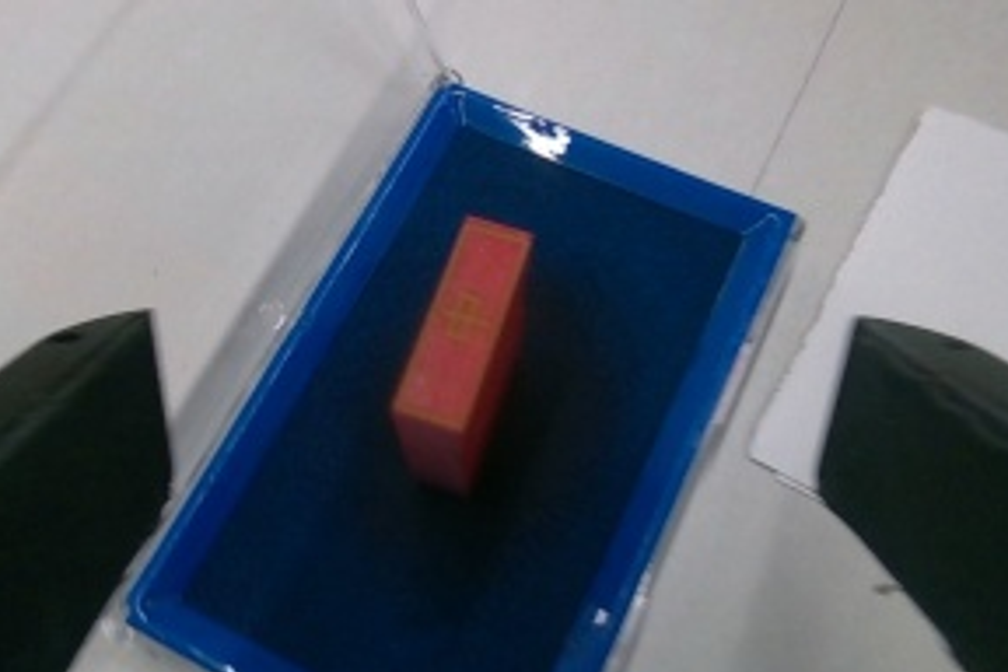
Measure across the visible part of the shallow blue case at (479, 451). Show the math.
True size ≈ 8.1 cm
Opposite edges: (272, 361), (660, 531)
Apparent size = √((660 − 272)² + (531 − 361)²) = 424 px
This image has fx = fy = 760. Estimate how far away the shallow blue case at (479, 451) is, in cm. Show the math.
Distance = focal length × true size ÷ apparent size = 760 × 8.1 ÷ 424 = 14.5 cm
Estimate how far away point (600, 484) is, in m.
0.14
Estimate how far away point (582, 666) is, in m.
0.13
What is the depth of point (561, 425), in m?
0.15
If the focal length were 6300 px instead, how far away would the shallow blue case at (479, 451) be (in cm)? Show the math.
Distance = focal length × true size ÷ apparent size = 6300 × 8.1 ÷ 424 = 120.4 cm
